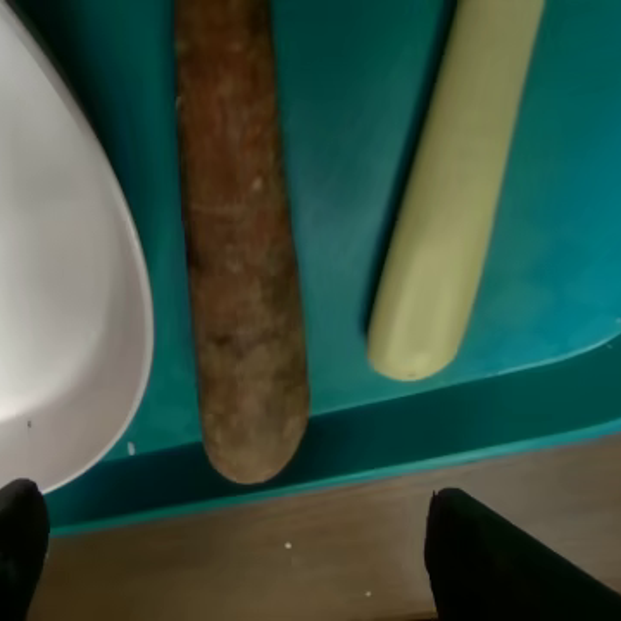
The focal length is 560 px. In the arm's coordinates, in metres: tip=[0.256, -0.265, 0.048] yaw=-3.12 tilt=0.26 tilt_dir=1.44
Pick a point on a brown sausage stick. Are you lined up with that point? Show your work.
Brown sausage stick: pixel (245, 299)
Spot straight below the gripper: (238, 389)
Gap right in the picture ≈ 0.001 m
Gap up in the picture ≈ 0.022 m
Picture right, in the arm's axes = (cos(yaw), sin(yaw)) = (cos(-3.12), sin(-3.12)) = (-1.000, -0.022)
Picture up, in the arm's axes = (-sin(yaw), cos(yaw)) = (0.022, -1.000)
Move = gap right × picture right + gap up × picture up = 0.001 × (-1.000, -0.022) + 0.022 × (0.022, -1.000) = (-0.001, -0.022) m
Target = tip + move = (0.256, -0.265) + (-0.001, -0.022) = (0.255, -0.287) m
Distance to move = √((-0.001)² + (-0.022)²) = 0.022 m
Lined up (within 0.02 m)? 0.022 ≥ 0.02, so no
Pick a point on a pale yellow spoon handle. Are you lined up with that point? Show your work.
Pale yellow spoon handle: pixel (452, 190)
Spot straight below the gripper: (238, 389)
Gap right in the picture ≈ 0.039 m
Gap up in the picture ≈ 0.037 m
Picture right, in the arm's axes = (cos(yaw), sin(yaw)) = (cos(-3.12), sin(-3.12)) = (-1.000, -0.022)
Picture up, in the arm's axes = (-sin(yaw), cos(yaw)) = (0.022, -1.000)
Move = gap right × picture right + gap up × picture up = 0.039 × (-1.000, -0.022) + 0.037 × (0.022, -1.000) = (-0.038, -0.038) m
Target = tip + move = (0.256, -0.265) + (-0.038, -0.038) = (0.218, -0.303) m
Distance to move = √((-0.038)² + (-0.038)²) = 0.054 m
Lined up (within 0.02 m)? 0.054 ≥ 0.02, so no
